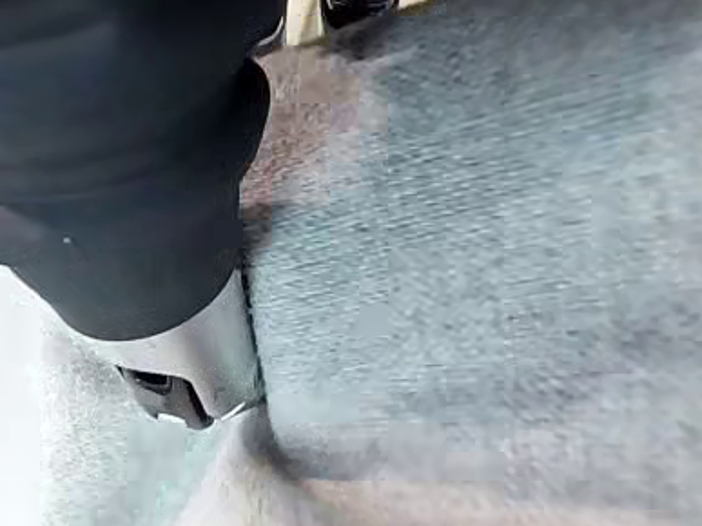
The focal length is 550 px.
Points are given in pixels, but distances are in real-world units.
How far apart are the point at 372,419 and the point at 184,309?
30 millimetres

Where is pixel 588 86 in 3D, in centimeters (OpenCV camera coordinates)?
(2.3, -1.8, 5.9)

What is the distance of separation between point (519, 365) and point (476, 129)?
27mm

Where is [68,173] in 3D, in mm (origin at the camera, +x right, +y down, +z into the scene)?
(-26, -8, 47)

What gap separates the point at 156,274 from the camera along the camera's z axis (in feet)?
0.195

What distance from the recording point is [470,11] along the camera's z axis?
63 mm

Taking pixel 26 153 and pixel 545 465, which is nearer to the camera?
pixel 26 153

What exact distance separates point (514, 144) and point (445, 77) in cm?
1.1

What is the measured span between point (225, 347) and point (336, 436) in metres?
0.020

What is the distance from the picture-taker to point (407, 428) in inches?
2.95

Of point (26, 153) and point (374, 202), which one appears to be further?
point (374, 202)

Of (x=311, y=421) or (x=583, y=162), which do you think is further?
(x=311, y=421)

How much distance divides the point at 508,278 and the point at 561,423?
1.7 cm

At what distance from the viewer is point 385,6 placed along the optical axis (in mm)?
108

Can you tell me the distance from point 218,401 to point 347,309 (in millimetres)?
29

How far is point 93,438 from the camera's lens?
0.104 metres

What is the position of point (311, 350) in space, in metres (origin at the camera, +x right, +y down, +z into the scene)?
(-0.006, 0.012, 0.077)

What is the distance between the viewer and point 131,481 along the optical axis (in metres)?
0.102

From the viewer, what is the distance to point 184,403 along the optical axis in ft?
0.272

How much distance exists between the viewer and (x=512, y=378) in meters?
0.067

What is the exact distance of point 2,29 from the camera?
0.117ft
